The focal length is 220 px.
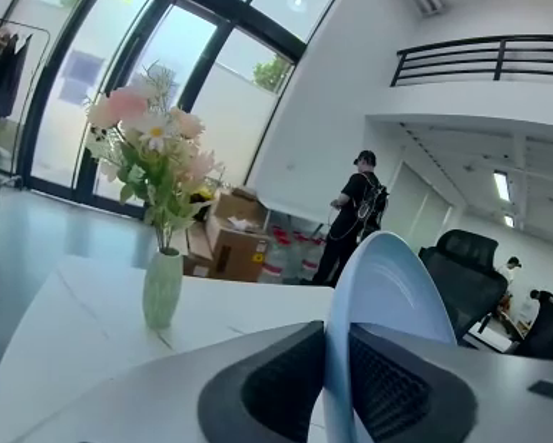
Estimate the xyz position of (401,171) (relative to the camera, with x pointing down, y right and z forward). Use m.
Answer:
(-0.963, 2.316, 3.533)

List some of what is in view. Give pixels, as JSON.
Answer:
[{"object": "plate", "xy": [378, 307]}]

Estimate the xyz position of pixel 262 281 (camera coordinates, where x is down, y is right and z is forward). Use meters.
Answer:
(0.572, -0.140, 2.064)

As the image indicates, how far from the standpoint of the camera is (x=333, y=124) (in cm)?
262.1

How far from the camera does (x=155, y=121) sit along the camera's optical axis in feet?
0.61

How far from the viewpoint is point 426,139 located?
9.696 ft

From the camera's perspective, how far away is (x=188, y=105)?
221.4cm

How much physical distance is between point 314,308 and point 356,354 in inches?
18.73

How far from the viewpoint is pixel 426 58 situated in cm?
213.7

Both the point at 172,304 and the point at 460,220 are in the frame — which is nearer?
the point at 172,304

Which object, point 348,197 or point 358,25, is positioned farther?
point 358,25

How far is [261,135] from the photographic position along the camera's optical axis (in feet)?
8.66

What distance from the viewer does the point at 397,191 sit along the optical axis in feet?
11.96

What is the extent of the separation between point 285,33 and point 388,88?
1576 millimetres

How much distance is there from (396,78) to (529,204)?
370.0cm

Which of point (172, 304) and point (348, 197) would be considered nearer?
point (172, 304)

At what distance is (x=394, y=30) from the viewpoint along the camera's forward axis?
239.0cm

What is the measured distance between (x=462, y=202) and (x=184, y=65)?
649.6 centimetres
